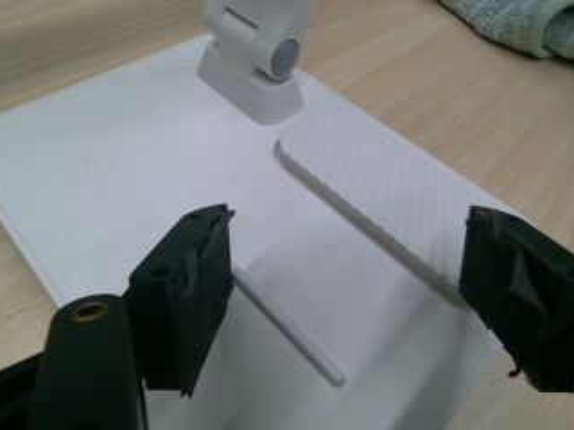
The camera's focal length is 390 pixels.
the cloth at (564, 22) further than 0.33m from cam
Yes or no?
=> no
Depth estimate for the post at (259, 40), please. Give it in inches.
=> 5.2
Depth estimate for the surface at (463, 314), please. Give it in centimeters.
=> 9.7
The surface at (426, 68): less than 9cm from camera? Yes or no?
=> no
